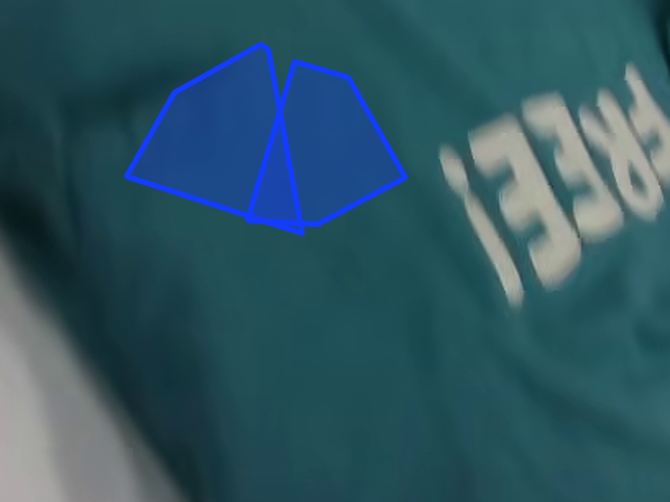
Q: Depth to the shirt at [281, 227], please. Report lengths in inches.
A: 10.4
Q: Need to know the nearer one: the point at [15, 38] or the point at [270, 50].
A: point at [15, 38]
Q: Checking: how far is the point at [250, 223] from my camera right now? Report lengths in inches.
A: 10.1
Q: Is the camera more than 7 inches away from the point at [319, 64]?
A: yep
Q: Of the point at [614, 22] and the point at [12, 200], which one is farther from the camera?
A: point at [614, 22]
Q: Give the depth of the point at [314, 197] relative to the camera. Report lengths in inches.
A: 10.9
